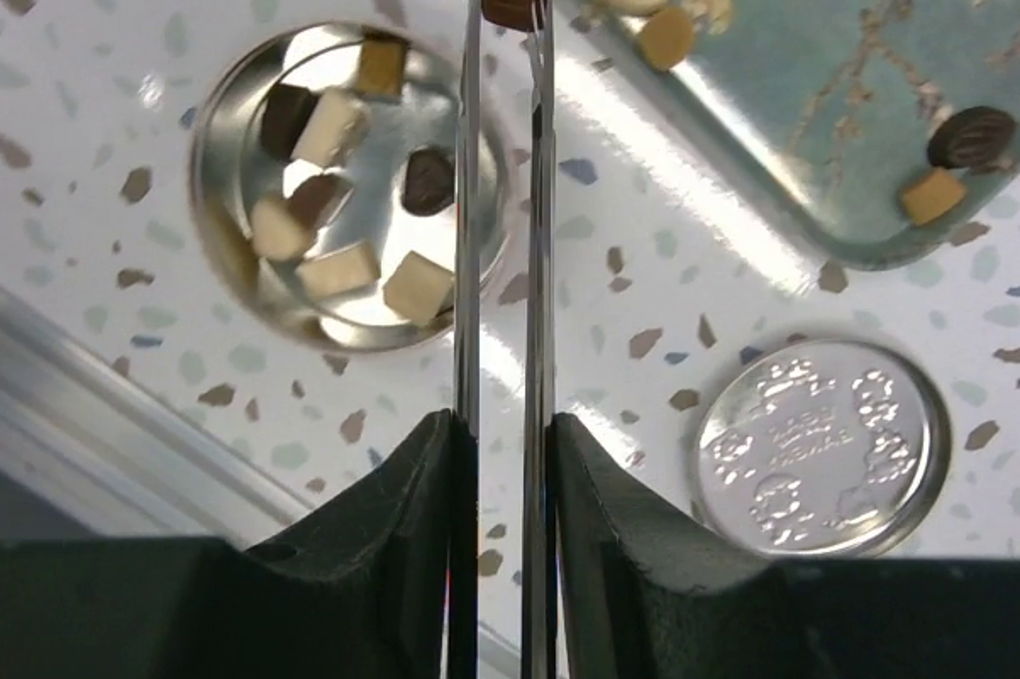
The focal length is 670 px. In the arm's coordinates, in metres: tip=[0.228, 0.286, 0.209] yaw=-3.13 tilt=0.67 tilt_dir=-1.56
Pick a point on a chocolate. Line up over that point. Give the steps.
Chocolate: pixel (973, 139)
Where the gripper would land: (508, 304)
Error right in the image ≈ 0.212 m
Error up in the image ≈ 0.081 m
Image right, in the arm's axes = (cos(yaw), sin(yaw)) = (cos(-3.13), sin(-3.13)) = (-1.000, -0.012)
Image up, in the arm's axes = (-sin(yaw), cos(yaw)) = (0.012, -1.000)
Move = error right * image right + error up * image up = 0.212 * (-1.000, -0.012) + 0.081 * (0.012, -1.000) = (-0.211, -0.084) m
Goal = tip + move = (0.228, 0.286) + (-0.211, -0.084) = (0.017, 0.202) m
Distance to move = sqrt((-0.211)^2 + (-0.084)^2) = 0.227 m
Lined up before the move (within 0.02 m)? 0.227 >= 0.02, so no
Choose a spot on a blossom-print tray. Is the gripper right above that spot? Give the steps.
Blossom-print tray: pixel (841, 43)
Where the gripper would land: (508, 304)
Error right in the image ≈ 0.152 m
Error up in the image ≈ 0.123 m
Image right, in the arm's axes = (cos(yaw), sin(yaw)) = (cos(-3.13), sin(-3.13)) = (-1.000, -0.012)
Image up, in the arm's axes = (-sin(yaw), cos(yaw)) = (0.012, -1.000)
Move = error right * image right + error up * image up = 0.152 * (-1.000, -0.012) + 0.123 * (0.012, -1.000) = (-0.151, -0.125) m
Goal = tip + move = (0.228, 0.286) + (-0.151, -0.125) = (0.077, 0.161) m
Distance to move = sqrt((-0.151)^2 + (-0.125)^2) = 0.196 m
Lined up (within 0.02 m)? 0.196 >= 0.02, so no
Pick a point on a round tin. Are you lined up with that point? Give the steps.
Round tin: pixel (822, 449)
Where the gripper would land: (508, 304)
Error right in the image ≈ 0.171 m
Error up in the image ≈ -0.080 m
Image right, in the arm's axes = (cos(yaw), sin(yaw)) = (cos(-3.13), sin(-3.13)) = (-1.000, -0.012)
Image up, in the arm's axes = (-sin(yaw), cos(yaw)) = (0.012, -1.000)
Move = error right * image right + error up * image up = 0.171 * (-1.000, -0.012) + (-0.080) * (0.012, -1.000) = (-0.172, 0.078) m
Goal = tip + move = (0.228, 0.286) + (-0.172, 0.078) = (0.056, 0.364) m
Distance to move = sqrt((-0.172)^2 + 0.078^2) = 0.189 m
Lined up (within 0.02 m)? 0.189 >= 0.02, so no
